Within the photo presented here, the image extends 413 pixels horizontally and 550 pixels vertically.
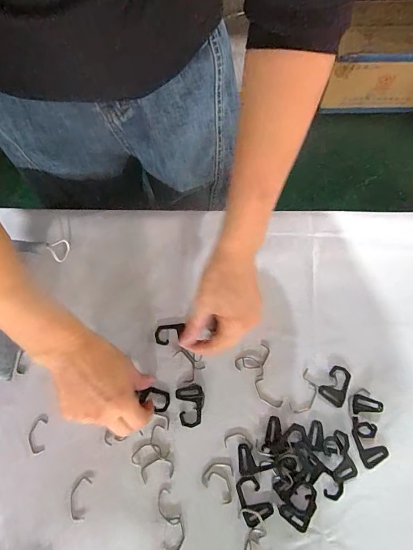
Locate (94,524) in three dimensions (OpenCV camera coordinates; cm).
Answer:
(-11.2, 25.0, 34.7)

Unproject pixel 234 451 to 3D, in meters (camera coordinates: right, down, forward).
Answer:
(0.030, 0.187, 0.368)

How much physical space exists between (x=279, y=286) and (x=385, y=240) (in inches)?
6.35

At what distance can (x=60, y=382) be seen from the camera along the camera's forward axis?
12.38 inches

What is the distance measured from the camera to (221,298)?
33.4 cm

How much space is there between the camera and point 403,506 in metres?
0.353

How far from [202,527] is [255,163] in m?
0.354

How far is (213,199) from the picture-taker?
0.554 meters

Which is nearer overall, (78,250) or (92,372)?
(92,372)

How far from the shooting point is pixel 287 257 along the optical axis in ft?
1.448

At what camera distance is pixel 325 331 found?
41.5 centimetres

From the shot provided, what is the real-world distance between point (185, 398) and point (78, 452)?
0.125 metres

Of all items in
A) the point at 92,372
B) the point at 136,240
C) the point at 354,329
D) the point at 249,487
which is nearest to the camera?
the point at 92,372

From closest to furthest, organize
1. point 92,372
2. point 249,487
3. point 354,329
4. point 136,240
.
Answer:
point 92,372 < point 249,487 < point 354,329 < point 136,240

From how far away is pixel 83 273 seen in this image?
17.37 inches

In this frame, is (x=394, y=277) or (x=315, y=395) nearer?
(x=315, y=395)

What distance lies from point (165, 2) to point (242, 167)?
0.539 feet

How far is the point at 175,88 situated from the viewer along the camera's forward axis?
376mm

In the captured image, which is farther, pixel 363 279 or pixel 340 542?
pixel 363 279

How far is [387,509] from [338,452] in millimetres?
70

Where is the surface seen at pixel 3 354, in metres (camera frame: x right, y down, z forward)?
(-0.224, 0.087, 0.382)

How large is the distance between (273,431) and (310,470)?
1.98 inches

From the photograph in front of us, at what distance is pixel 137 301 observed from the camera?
0.431 meters
